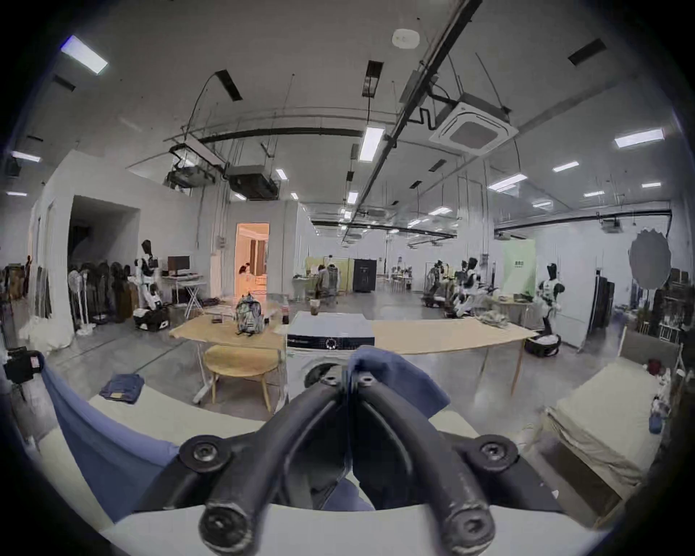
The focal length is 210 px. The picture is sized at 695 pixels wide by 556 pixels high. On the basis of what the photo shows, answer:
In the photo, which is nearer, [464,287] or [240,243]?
[464,287]

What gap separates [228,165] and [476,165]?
25.557 feet

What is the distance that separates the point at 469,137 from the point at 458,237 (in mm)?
4365

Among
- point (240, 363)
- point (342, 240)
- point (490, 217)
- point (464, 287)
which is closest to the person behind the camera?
point (240, 363)

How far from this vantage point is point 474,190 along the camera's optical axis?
5531mm

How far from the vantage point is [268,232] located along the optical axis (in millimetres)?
6011

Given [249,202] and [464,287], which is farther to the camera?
[249,202]

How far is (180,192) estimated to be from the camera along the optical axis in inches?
164.06

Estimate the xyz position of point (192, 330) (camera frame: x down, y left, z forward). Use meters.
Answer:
(0.424, 1.259, 1.329)

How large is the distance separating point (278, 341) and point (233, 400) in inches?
36.77

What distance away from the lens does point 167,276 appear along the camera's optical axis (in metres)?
3.977

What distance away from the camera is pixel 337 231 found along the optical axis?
316.23 inches

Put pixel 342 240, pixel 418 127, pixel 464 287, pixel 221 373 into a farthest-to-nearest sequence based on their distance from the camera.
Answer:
pixel 342 240 > pixel 418 127 > pixel 464 287 > pixel 221 373

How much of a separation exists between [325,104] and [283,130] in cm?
195.1

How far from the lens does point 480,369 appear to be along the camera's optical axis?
7.483ft

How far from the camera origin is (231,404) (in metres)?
1.473

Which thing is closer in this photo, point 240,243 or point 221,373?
point 221,373

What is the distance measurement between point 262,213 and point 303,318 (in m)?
5.386

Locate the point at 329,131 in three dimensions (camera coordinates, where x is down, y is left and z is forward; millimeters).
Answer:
(-2720, 335, 3206)

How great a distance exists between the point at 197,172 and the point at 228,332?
4.918m

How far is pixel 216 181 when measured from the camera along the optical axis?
4896mm

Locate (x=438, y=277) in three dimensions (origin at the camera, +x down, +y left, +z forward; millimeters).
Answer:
(-32, -2954, 6279)

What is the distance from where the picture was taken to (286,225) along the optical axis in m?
6.016
